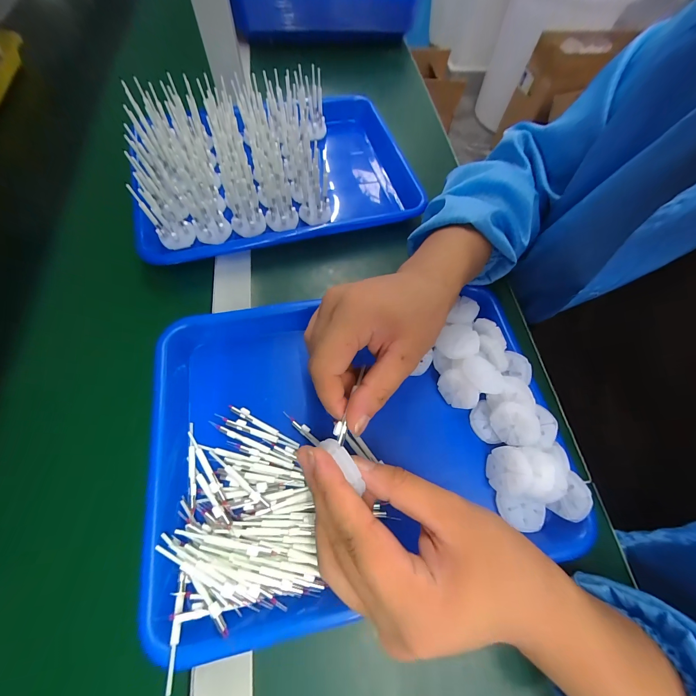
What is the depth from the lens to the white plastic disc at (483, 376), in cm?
25.6
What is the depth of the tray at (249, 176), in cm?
36.9
